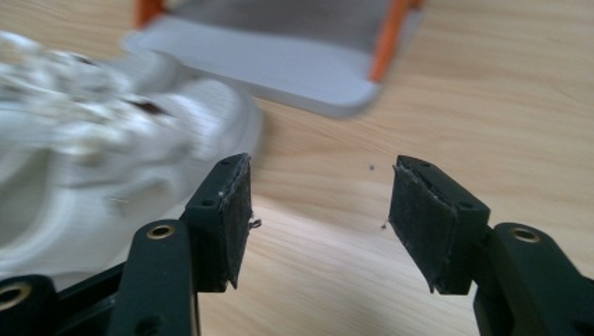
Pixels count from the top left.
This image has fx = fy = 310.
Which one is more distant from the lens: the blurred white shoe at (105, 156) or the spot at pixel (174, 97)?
The spot at pixel (174, 97)
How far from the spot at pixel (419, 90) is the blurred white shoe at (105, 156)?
0.194 m
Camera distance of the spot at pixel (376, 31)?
0.247 m
